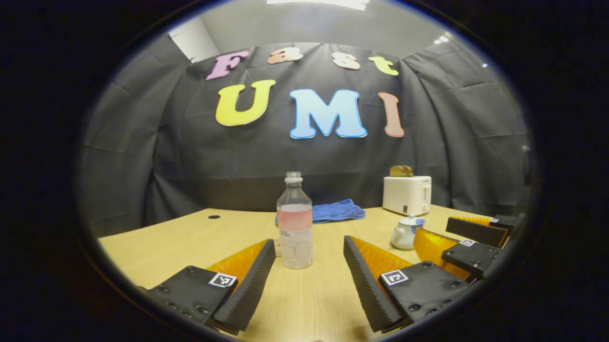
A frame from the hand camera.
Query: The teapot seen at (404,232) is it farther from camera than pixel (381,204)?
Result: nope
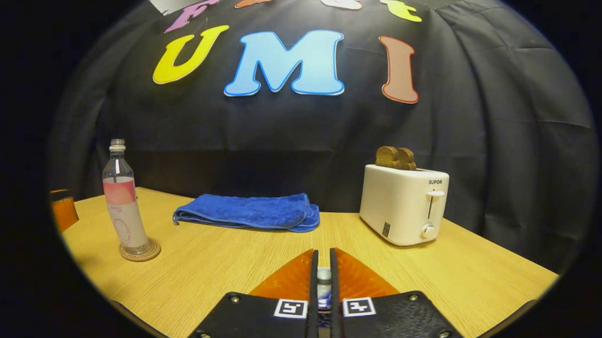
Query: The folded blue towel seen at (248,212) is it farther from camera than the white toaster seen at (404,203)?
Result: yep
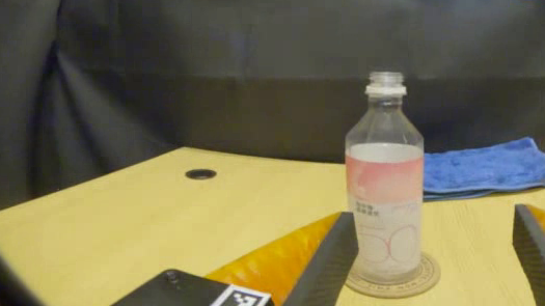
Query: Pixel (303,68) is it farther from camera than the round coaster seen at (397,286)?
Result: yep
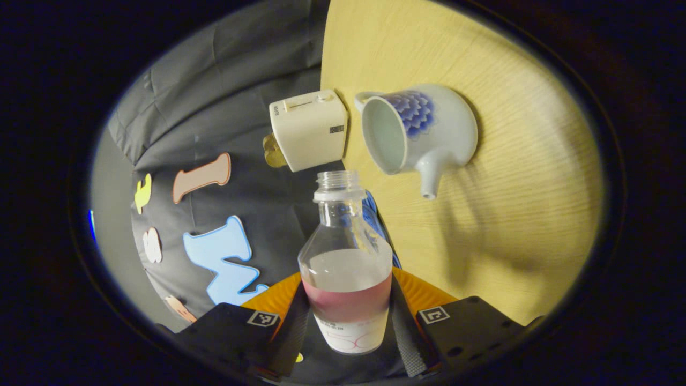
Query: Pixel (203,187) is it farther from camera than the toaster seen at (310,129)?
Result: yep
